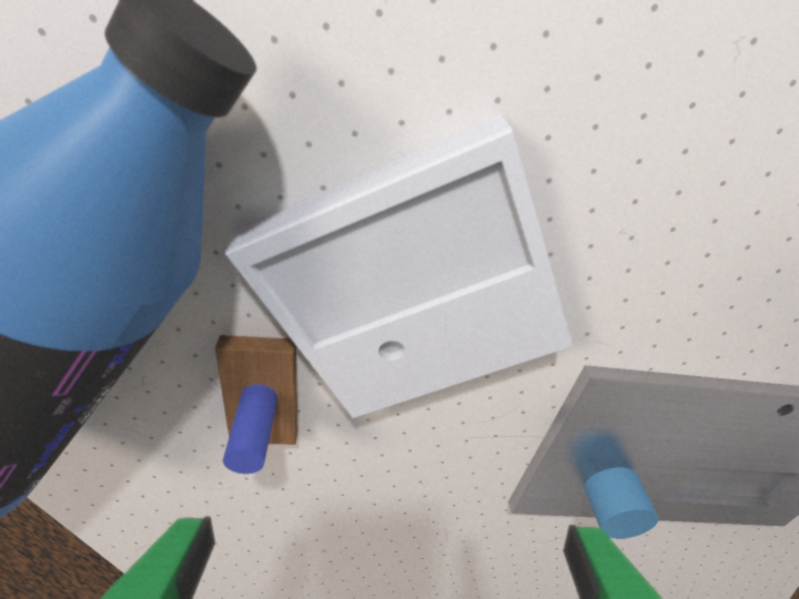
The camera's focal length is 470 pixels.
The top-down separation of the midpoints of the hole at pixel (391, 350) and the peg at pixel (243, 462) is 7.0 cm.
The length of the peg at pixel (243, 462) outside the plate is 3.5 cm.
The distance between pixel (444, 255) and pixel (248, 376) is 10.5 cm.
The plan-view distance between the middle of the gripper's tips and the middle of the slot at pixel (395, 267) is 0.7 cm.
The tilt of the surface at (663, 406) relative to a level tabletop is 0°.
